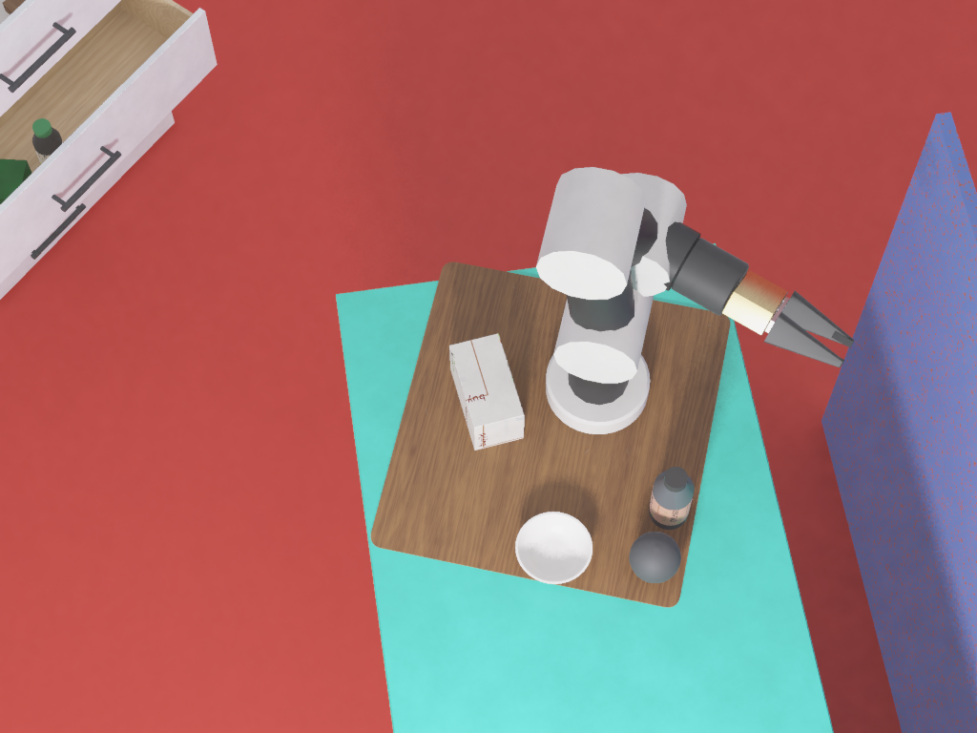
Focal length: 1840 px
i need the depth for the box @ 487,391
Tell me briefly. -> The camera depth at the box @ 487,391 is 8.0 ft.
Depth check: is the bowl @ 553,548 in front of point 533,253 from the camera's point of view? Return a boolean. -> true
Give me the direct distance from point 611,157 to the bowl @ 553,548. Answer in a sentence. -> The Euclidean distance from point 611,157 to the bowl @ 553,548 measures 4.3 ft.
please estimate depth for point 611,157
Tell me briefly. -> Point 611,157 lies at roughly 11.6 ft from the camera.
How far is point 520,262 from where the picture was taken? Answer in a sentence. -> Seen from the camera, point 520,262 lies at a depth of 11.3 ft.
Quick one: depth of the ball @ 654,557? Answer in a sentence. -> The camera sees the ball @ 654,557 at a depth of 7.7 ft.
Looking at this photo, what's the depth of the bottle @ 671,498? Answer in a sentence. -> In this image, the depth of the bottle @ 671,498 is roughly 7.7 ft.
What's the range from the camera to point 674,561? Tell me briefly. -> Along the camera's viewing axis, point 674,561 is 7.7 ft out.
